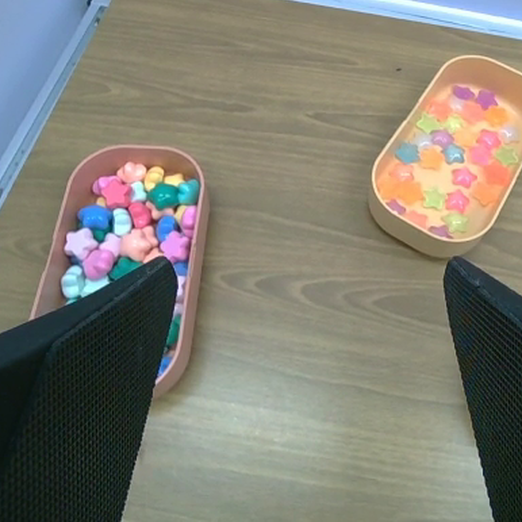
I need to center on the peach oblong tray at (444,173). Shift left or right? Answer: right
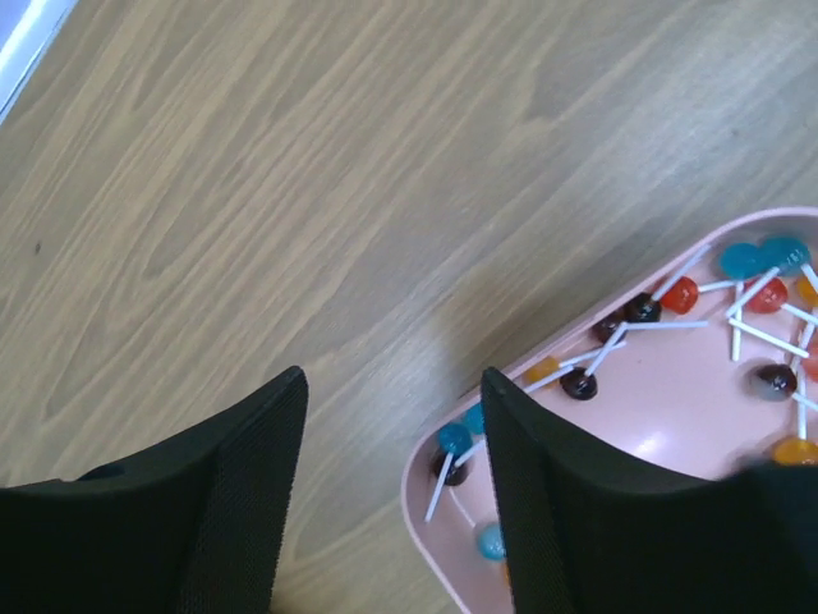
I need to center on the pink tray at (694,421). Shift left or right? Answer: right
